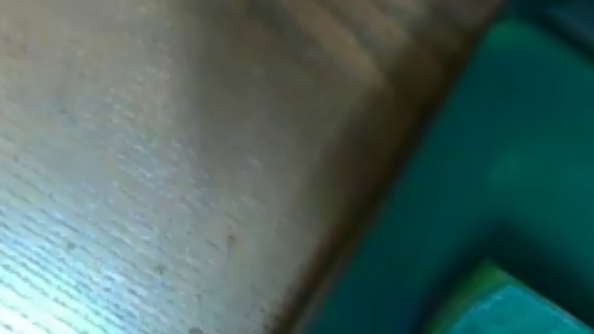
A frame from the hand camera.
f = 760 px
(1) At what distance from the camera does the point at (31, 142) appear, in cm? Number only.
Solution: 23.9
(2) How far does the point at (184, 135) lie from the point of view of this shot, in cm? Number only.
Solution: 24.7
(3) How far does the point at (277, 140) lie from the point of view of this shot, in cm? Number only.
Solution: 25.1
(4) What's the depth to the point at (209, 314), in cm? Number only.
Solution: 24.9
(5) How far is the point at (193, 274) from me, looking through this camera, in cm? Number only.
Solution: 24.8
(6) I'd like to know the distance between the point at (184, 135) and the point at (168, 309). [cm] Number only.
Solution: 5.7
